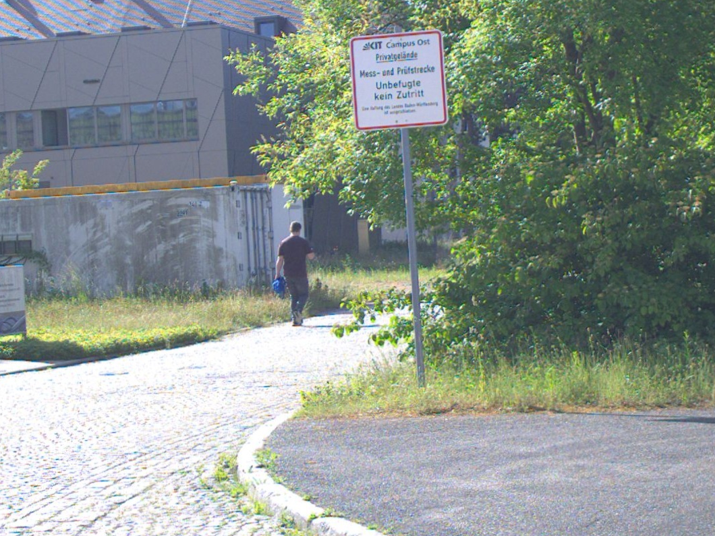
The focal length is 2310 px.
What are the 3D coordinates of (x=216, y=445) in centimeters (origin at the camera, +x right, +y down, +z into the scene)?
(-104, 130, 1698)

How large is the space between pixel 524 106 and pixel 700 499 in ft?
29.6

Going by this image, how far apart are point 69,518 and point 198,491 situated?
1127mm

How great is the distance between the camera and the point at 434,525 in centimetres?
1115

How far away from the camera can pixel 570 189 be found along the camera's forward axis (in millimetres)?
19548

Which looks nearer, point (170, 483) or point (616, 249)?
point (170, 483)

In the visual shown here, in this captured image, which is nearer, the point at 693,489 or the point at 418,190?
the point at 693,489

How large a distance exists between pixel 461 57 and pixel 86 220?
2982 centimetres

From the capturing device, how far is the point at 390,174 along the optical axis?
2090 centimetres

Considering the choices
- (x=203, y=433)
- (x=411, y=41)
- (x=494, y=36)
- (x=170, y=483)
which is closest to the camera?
(x=170, y=483)

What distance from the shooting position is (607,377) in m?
17.7

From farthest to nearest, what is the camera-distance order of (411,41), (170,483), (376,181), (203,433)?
(411,41)
(376,181)
(203,433)
(170,483)

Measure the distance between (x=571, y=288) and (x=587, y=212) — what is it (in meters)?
0.65

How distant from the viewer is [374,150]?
20118 mm

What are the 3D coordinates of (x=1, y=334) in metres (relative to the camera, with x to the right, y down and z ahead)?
(-5.35, 0.98, 34.51)

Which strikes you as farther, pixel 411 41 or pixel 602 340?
pixel 411 41

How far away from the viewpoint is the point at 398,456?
14613 mm

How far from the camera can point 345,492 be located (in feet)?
42.0

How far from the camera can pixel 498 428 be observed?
52.8 feet

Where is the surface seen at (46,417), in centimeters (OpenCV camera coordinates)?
(-276, 131, 2039)

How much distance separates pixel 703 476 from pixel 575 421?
3779mm

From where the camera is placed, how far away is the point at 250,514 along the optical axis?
1277 cm

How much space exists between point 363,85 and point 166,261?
83.0 ft
